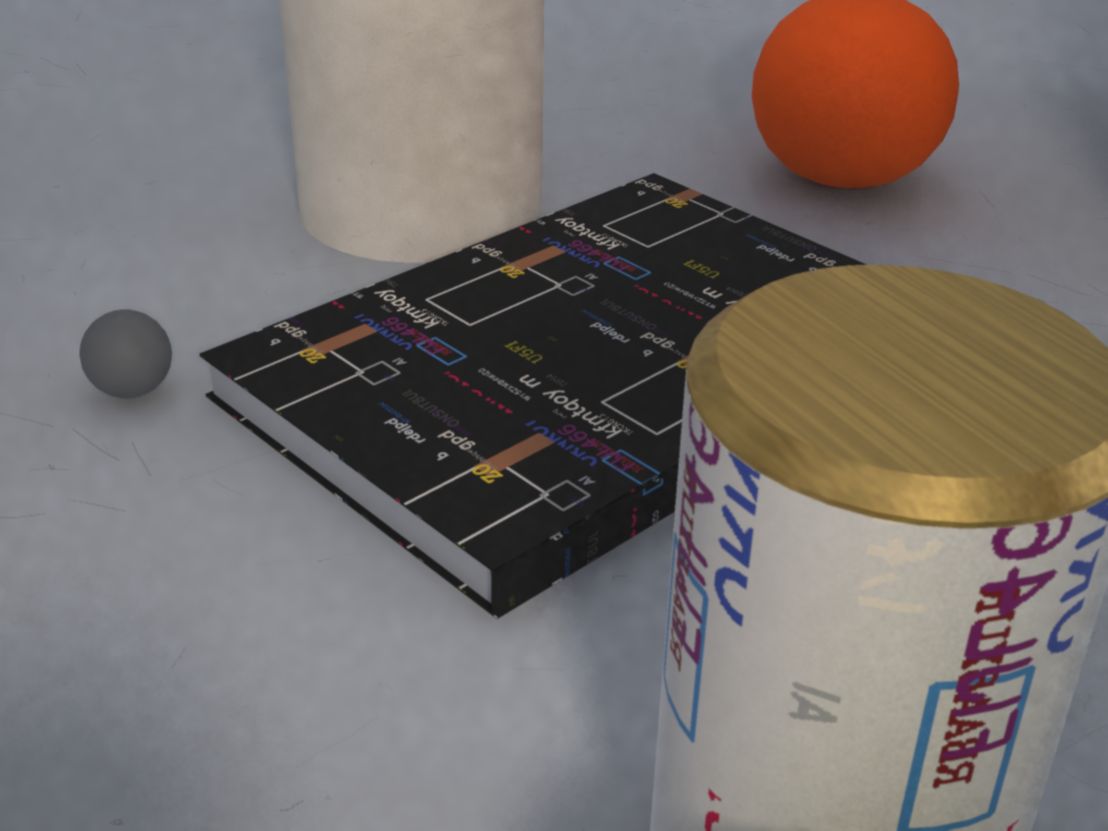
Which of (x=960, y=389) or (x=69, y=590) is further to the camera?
(x=69, y=590)

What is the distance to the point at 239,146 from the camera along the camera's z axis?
566 mm

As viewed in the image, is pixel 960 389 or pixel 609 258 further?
pixel 609 258

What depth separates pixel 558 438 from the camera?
0.372 meters

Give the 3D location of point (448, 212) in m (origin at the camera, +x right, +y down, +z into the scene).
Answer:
(-0.036, -0.069, 0.476)

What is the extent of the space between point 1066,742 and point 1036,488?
0.487 ft

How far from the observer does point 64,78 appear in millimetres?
625

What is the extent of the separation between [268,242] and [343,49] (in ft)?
0.268

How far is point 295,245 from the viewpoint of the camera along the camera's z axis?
0.495 m

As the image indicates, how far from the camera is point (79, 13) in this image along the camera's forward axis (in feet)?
2.295

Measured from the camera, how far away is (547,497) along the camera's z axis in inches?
13.81

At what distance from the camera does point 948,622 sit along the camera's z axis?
0.614 feet

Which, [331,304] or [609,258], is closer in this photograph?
[331,304]

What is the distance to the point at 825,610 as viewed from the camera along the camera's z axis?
191 millimetres

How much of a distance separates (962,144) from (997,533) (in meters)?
0.433

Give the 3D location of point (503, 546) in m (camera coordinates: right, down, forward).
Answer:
(-0.012, 0.031, 0.334)

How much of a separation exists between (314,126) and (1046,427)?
33.3cm

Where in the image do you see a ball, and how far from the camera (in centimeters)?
(126, 354), 39.6 centimeters
